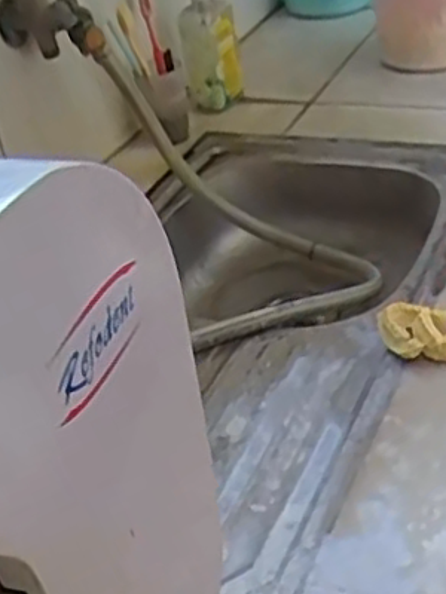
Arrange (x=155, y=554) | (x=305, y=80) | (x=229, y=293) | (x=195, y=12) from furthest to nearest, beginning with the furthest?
(x=305, y=80)
(x=195, y=12)
(x=229, y=293)
(x=155, y=554)

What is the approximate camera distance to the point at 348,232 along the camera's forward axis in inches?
44.31

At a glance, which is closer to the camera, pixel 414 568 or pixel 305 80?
pixel 414 568

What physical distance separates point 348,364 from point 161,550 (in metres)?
0.413

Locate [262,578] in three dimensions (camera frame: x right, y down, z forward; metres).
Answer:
(0.028, 0.200, 0.599)

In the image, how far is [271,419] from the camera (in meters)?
0.736

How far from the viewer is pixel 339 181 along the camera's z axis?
114.2 centimetres

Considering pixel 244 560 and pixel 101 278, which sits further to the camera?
pixel 244 560

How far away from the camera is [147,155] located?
3.981 ft

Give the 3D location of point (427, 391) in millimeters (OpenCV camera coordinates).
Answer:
(174, 79, 728)

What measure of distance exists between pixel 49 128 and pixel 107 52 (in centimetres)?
14.9

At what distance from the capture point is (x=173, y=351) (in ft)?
1.318

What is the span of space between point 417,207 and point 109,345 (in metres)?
0.838

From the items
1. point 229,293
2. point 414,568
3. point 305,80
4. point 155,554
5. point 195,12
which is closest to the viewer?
point 155,554

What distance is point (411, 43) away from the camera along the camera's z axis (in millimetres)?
1310

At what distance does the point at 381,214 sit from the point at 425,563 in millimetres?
619

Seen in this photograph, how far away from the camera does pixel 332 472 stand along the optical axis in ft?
2.192

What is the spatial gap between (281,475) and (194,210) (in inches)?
20.22

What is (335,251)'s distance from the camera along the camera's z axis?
1.119 m

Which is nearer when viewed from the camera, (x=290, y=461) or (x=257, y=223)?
(x=290, y=461)

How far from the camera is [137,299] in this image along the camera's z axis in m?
0.367

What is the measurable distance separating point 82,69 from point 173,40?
0.198 meters

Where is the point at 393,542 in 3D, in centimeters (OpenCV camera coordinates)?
(12.2, 17.5, 60.1)
